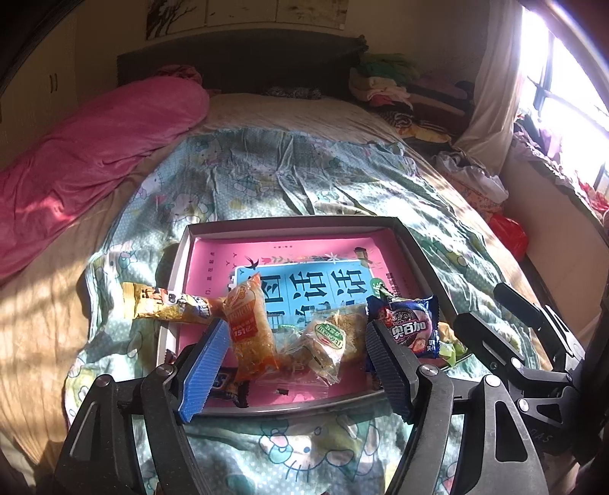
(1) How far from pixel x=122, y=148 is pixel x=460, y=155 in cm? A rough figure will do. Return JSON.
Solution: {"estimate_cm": 176}
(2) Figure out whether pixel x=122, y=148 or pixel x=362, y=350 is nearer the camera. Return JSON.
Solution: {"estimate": "pixel x=362, y=350"}
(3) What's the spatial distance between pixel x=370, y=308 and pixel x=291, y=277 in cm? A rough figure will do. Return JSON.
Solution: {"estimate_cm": 10}
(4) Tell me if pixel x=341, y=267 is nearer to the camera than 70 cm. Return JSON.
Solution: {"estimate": true}
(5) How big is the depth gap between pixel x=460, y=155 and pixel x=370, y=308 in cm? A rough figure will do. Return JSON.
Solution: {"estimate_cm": 97}
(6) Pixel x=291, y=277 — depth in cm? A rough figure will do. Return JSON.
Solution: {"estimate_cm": 27}
